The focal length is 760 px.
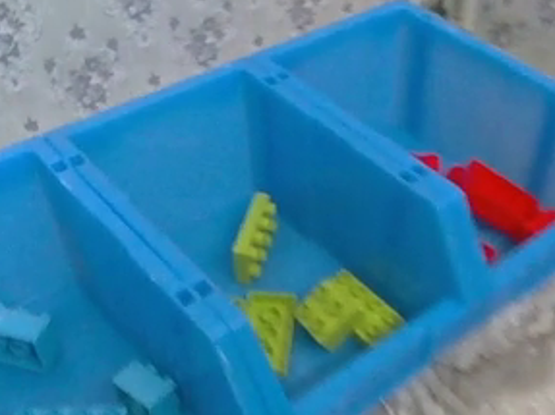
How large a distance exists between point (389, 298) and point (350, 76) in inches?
7.78

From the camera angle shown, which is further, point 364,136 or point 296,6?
point 296,6

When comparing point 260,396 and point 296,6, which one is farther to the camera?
point 296,6

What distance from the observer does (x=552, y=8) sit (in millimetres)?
798

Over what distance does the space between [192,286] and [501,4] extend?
61.2cm

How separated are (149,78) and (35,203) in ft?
0.840

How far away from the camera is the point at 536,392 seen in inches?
18.04

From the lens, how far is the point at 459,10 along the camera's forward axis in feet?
2.929

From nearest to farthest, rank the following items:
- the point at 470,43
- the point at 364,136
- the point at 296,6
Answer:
the point at 364,136 < the point at 470,43 < the point at 296,6

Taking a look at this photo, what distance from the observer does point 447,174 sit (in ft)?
1.928

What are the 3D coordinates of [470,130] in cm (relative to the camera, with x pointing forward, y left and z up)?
(60.4, -15.5, 6.2)

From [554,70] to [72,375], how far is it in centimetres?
60.8

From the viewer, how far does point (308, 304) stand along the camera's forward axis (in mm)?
491

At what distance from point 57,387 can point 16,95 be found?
27.5cm

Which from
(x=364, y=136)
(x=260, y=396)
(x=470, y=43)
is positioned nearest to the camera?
(x=260, y=396)

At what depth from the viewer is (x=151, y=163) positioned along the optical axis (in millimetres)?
541

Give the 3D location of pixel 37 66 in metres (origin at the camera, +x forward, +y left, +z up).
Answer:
(0.657, 0.189, 0.111)

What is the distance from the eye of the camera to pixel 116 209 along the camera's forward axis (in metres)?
0.440

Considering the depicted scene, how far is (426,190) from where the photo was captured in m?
0.441

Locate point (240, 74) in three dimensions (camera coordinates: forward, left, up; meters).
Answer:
(0.550, 0.023, 0.091)

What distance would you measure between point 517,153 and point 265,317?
0.232m

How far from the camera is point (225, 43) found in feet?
2.479

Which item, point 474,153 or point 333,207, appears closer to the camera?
point 333,207
